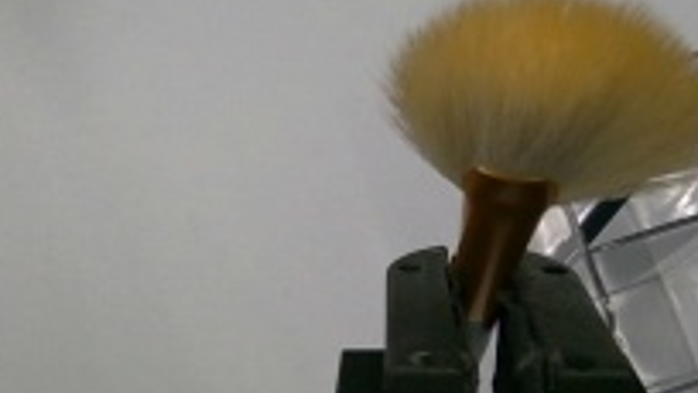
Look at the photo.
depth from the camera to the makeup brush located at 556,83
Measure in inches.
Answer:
3.3 inches
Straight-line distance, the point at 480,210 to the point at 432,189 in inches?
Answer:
8.4 inches
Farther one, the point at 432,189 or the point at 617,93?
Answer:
the point at 432,189
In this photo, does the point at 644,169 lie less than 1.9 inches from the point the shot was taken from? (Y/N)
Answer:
N
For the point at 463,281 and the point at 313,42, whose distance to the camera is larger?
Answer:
the point at 313,42
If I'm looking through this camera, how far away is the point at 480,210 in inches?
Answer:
3.5 inches
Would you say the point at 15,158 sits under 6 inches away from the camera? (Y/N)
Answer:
N
